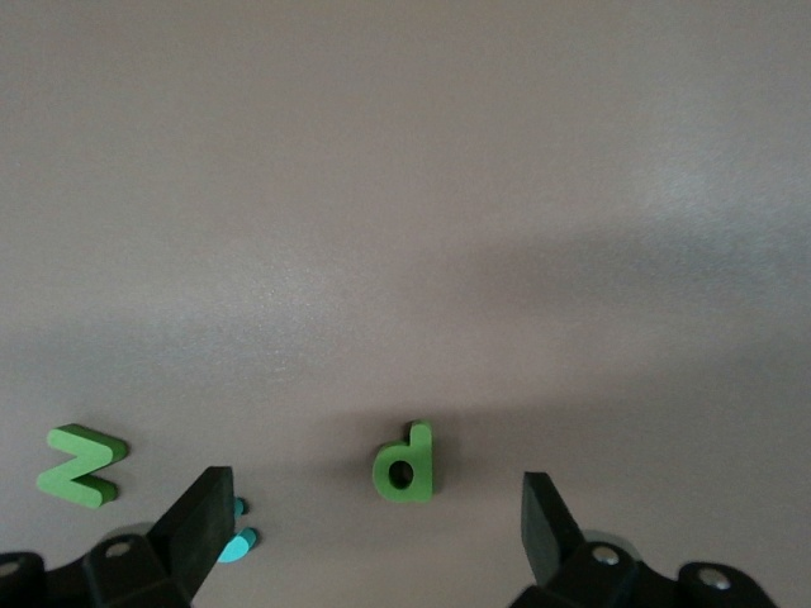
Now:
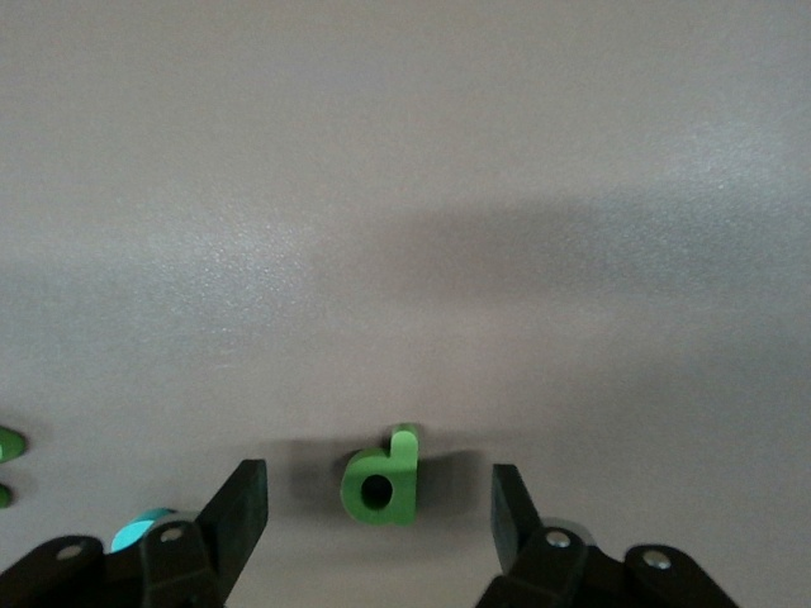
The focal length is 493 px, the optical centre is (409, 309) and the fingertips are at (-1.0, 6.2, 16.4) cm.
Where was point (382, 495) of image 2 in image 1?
[406, 476]
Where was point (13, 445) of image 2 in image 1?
[118, 450]
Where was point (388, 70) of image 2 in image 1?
[393, 148]
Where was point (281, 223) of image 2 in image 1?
[318, 267]
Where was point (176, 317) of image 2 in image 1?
[240, 344]
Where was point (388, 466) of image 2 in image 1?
[409, 453]
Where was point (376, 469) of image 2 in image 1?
[400, 456]
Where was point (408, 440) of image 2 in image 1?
[424, 432]
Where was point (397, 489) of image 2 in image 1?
[416, 472]
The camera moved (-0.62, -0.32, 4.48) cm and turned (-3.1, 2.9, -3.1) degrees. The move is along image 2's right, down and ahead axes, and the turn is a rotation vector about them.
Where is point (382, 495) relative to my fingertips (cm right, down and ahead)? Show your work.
Same point in image 1: (406, 476)
Lens distortion: small
With the camera's turn undone = (406, 476) rotated by (3.1, -2.9, 3.1) degrees = (373, 446)
Shift in y = 446 − 495 = -49 px
Pixels from centre = 446 − 309 = 137 px
Depth = (focal length × move down − pixels from centre × move ahead) ÷ shift = (493 × (-0.32) − 137 × 4.48) ÷ (-49) = (-157.76 − 613.76) ÷ (-49) = -771.52 ÷ (-49) = 15.7 cm
Right of the camera = (x − centre x) × depth ÷ focal length = (382 − 409) × 15.7 ÷ 493 = -0.9 cm
Down from the camera = (y − centre y) × depth ÷ focal length = (495 − 309) × 15.7 ÷ 493 = 5.9 cm
From the fingertips = (right, down, depth) − fingertips = (-0.9, 5.9, 15.7) − (-1.0, 6.2, 16.4) = (0.1, -0.3, -0.7) cm
Is that point where the fingertips would close? yes
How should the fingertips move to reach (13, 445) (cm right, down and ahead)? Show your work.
Same point in image 1: (118, 450)
Lens distortion: small
With the camera's turn undone = (118, 450) rotated by (3.1, -2.9, 3.1) degrees = (81, 409)
Shift in x = 81 − 13 = 68 px
Pixels from centre = 81 − 409 = -328 px
Depth = (focal length × move right − pixels from centre × move ahead) ÷ shift = (493 × (-0.62) − (-328) × 4.48) ÷ 68 = (-305.66 − (-1469.44)) ÷ 68 = 1163.78 ÷ 68 = 17.1 cm
Right of the camera ≈ -13.9 cm
Down from the camera ≈ 4.8 cm
From the fingertips = (right, down, depth) − fingertips = (-13.9, 4.8, 17.1) − (-1.0, 6.2, 16.4) = (-12.9, -1.4, 0.7) cm
Is that point where the fingertips would close? no
